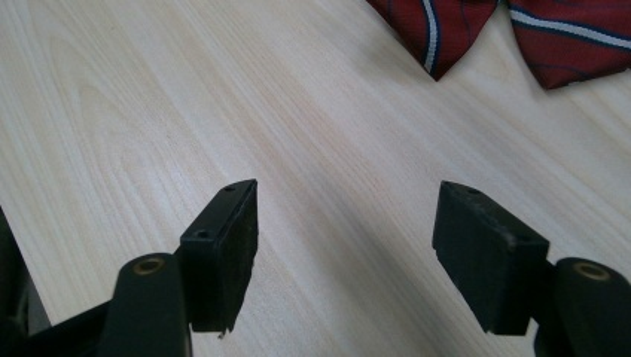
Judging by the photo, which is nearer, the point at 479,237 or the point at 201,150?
the point at 479,237

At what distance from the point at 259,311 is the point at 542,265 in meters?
0.109

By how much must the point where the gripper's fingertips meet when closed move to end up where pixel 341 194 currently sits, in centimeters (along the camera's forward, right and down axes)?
(3.4, 0.3, -0.2)

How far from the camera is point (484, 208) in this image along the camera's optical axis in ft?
0.260

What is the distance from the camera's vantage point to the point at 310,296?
13.8cm

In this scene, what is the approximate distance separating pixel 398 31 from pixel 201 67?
0.101 metres

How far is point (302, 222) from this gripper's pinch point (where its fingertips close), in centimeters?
3.8

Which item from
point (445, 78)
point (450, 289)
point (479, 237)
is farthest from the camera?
point (445, 78)

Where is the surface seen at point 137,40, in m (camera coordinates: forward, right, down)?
(0.181, -0.100, -0.078)

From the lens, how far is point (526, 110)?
0.143m

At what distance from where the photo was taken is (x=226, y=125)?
162mm

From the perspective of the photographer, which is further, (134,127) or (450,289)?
(134,127)

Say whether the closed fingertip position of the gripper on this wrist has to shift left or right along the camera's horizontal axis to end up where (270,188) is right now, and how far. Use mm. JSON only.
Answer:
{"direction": "left", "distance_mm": 30}

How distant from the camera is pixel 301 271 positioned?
0.462 ft

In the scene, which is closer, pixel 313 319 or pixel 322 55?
pixel 313 319

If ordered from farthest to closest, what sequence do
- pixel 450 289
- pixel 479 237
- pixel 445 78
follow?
pixel 445 78
pixel 450 289
pixel 479 237

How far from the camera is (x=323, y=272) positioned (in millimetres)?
139

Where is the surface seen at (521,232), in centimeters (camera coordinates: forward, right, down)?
(6.8, 4.4, 1.1)

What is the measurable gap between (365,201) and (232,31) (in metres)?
0.115

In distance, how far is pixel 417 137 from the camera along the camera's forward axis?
0.483 ft

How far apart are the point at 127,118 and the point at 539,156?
0.657 ft

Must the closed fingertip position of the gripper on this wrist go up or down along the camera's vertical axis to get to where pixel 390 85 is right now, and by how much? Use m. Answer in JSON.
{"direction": "up", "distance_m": 0.053}

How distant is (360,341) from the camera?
13.1 cm

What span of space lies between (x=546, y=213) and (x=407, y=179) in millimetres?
58

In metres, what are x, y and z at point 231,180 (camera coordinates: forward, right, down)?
(0.154, -0.040, 0.001)

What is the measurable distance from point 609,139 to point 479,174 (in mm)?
55

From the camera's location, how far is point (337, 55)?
0.532ft
